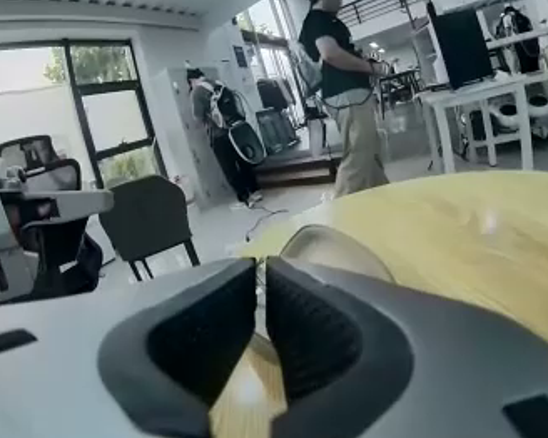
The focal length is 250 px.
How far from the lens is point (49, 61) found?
185.1cm

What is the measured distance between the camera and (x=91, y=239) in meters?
1.26

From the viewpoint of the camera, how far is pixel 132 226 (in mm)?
1149

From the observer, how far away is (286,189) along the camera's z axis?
9.805 ft

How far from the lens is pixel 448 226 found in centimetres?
30.6

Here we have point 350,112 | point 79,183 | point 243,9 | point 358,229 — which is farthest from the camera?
point 243,9

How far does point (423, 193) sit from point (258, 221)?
202.3 centimetres

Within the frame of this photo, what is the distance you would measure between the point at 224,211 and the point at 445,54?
248.2cm

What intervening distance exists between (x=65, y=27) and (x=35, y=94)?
2.732 ft

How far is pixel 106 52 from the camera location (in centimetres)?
233.9

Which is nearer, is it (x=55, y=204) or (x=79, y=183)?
(x=55, y=204)

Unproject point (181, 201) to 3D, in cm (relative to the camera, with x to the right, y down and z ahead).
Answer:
(-46.9, -7.5, 124.6)

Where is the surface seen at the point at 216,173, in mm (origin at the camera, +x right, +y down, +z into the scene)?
(-730, -560, 3107)

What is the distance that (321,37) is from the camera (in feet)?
3.86

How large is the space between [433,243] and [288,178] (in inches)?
115.13

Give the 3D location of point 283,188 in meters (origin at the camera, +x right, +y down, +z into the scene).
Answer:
(0.113, -0.371, 3.088)

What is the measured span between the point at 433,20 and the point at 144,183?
1.62 metres

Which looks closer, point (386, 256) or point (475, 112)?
point (386, 256)

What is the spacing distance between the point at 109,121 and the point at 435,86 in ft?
11.23

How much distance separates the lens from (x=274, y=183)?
10.564 feet

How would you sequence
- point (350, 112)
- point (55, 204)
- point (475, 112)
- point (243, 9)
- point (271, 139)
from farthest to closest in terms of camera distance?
point (271, 139)
point (243, 9)
point (475, 112)
point (350, 112)
point (55, 204)

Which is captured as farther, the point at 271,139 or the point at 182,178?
the point at 271,139

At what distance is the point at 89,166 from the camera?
2483 millimetres
